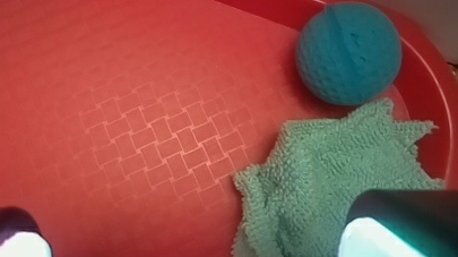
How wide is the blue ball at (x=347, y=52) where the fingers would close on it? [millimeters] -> Approx. 37 millimeters
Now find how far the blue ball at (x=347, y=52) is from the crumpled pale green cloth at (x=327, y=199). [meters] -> Approx. 0.052 meters
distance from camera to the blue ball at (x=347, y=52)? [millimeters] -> Approx. 131 millimeters
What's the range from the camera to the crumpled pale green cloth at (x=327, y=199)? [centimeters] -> Approx. 13.0 centimeters
